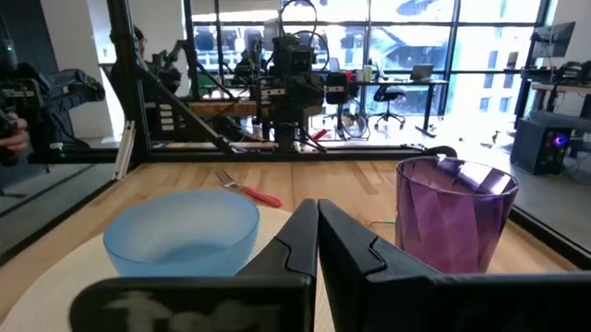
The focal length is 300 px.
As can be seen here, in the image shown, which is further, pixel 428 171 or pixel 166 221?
pixel 166 221

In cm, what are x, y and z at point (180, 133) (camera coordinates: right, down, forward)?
(-30.9, -8.4, 82.1)

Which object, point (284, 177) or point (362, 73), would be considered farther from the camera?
point (362, 73)

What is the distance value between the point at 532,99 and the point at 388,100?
169.2 centimetres

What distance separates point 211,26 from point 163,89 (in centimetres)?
394.1

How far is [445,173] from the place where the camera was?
0.27 meters

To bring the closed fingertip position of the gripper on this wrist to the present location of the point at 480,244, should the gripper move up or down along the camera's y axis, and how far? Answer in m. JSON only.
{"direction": "down", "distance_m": 0.038}

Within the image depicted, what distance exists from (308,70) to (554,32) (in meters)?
4.27

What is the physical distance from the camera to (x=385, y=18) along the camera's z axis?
447.6 centimetres

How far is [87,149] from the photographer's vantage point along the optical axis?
77.4cm

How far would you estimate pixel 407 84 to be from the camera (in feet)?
13.57

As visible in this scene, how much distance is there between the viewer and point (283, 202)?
0.55m

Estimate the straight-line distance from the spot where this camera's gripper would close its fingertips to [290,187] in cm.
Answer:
49.7

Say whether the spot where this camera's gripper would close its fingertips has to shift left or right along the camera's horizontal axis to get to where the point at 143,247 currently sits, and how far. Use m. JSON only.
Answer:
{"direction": "left", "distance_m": 0.196}

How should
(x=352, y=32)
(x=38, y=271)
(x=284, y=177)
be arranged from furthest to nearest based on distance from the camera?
(x=352, y=32)
(x=284, y=177)
(x=38, y=271)

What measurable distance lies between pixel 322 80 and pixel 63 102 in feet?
2.17

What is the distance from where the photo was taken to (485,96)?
4550 millimetres

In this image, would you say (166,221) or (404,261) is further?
(166,221)

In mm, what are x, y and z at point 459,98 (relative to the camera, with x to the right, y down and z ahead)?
(2561, -1017, 4621)

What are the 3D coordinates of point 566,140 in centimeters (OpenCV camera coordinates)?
(258.3, -22.1, 281.9)

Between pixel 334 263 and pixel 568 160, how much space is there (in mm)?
3938

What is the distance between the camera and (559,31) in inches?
131.27

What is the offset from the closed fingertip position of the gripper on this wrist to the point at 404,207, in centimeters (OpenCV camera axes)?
(7.2, 1.4, 11.5)

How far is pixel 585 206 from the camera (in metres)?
2.30

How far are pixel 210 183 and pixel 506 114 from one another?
5.23 meters

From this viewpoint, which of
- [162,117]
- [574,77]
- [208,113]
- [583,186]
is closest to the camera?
[162,117]

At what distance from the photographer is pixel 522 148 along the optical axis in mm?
3072
